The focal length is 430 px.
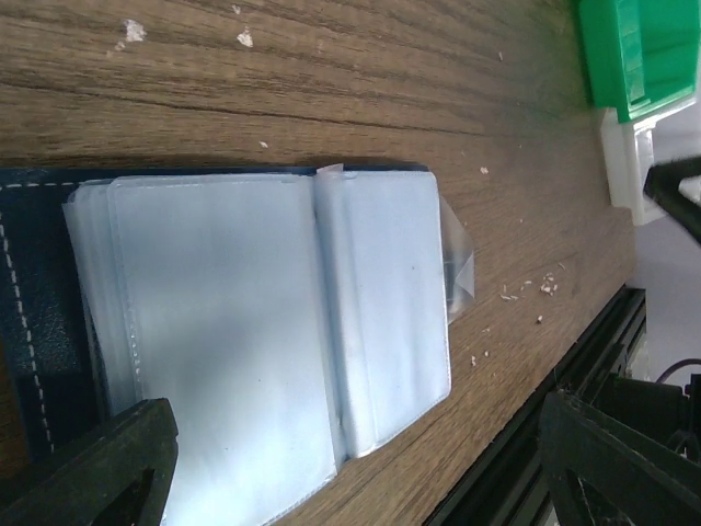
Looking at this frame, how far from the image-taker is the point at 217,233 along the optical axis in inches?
4.11

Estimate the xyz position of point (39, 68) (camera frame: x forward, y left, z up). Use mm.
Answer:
(88, 65, 41)

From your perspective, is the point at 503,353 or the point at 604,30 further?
the point at 604,30

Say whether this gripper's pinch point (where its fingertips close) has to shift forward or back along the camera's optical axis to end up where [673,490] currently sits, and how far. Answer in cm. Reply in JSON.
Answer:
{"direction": "back", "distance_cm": 3.8}

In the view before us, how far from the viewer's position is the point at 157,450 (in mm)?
87

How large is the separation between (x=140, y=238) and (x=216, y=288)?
21mm

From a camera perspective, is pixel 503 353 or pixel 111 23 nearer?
pixel 111 23

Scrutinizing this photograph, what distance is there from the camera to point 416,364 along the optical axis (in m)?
0.166

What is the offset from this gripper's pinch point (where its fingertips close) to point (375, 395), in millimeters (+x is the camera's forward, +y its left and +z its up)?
(53, -6, -10)

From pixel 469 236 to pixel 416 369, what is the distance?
0.303 feet

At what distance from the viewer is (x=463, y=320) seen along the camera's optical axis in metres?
0.224

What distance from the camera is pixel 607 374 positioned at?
42.7cm

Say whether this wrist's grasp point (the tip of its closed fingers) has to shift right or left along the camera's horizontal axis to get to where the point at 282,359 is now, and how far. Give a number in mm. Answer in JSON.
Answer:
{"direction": "left", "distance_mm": 21}

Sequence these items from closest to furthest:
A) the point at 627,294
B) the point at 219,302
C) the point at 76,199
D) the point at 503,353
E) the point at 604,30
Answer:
the point at 76,199 → the point at 219,302 → the point at 503,353 → the point at 604,30 → the point at 627,294

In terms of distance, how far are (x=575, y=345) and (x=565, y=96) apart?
21.5 cm

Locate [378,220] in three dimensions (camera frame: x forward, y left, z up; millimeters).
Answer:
(148, -8, 16)

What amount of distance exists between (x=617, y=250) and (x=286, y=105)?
51.0 centimetres

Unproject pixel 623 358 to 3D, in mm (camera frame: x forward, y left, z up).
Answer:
(483, -306, -105)

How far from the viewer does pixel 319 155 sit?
0.147 m

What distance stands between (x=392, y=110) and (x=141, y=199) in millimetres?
118

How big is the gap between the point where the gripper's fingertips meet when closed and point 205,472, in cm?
4.1

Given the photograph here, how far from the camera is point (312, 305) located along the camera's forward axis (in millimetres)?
129

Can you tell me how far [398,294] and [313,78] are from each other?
0.080 metres

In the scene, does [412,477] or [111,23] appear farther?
[412,477]

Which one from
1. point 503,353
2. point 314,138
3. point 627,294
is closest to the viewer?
point 314,138

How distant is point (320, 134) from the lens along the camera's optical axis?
0.148 meters

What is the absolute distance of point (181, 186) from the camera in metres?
0.097
